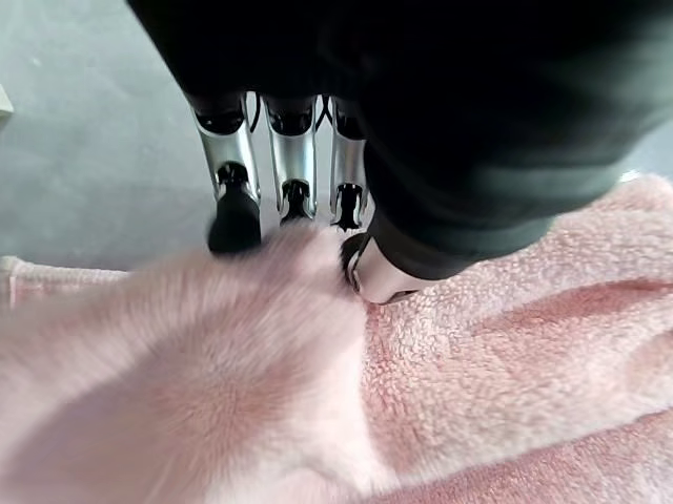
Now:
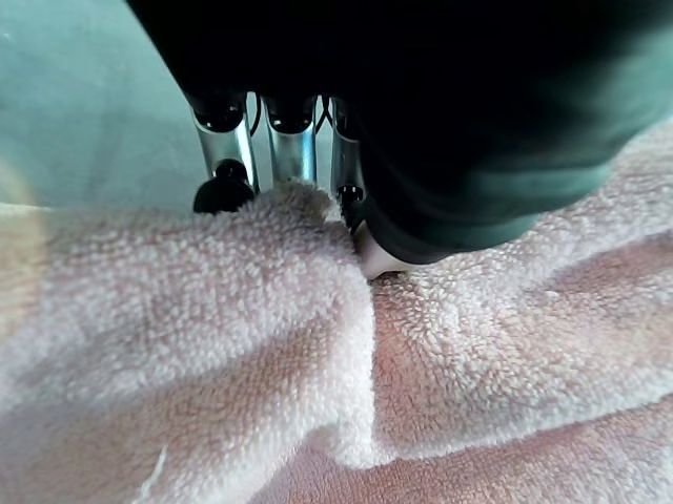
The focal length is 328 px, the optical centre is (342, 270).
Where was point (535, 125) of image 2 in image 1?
on the gripper
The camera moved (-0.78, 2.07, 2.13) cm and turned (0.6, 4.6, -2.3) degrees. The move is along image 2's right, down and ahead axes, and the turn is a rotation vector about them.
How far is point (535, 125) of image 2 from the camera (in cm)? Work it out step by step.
Match in image 1: it moves with the camera, so can't triangulate
Estimated depth ≈ 5.3 cm
